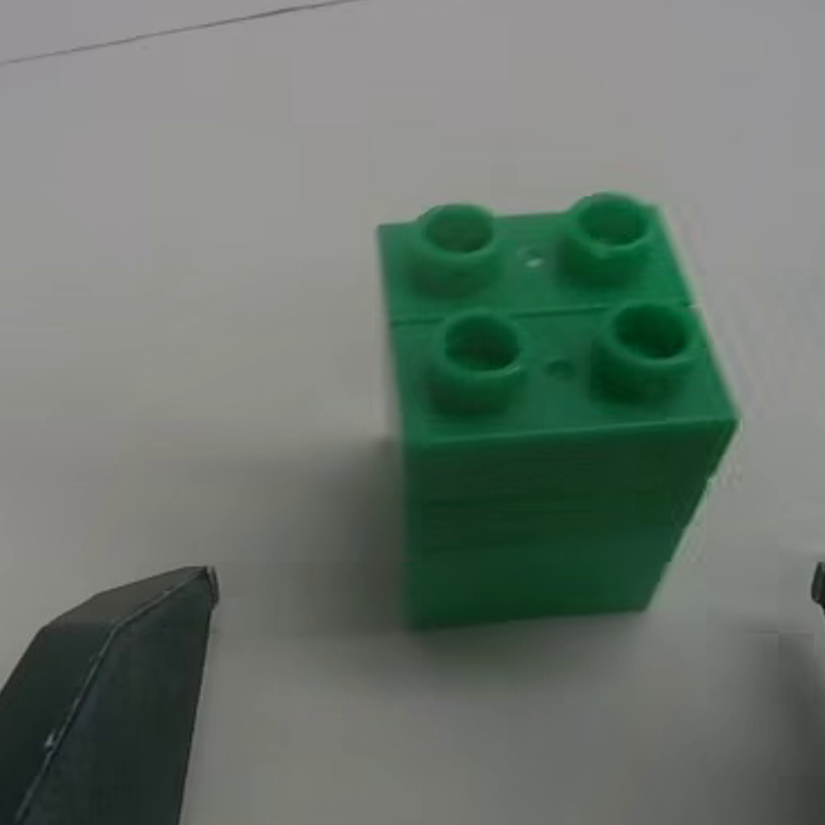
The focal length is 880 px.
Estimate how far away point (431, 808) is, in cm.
10.1
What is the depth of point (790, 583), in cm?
11.3
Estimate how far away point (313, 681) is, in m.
0.109
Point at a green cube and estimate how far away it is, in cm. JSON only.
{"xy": [554, 415], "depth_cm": 8.5}
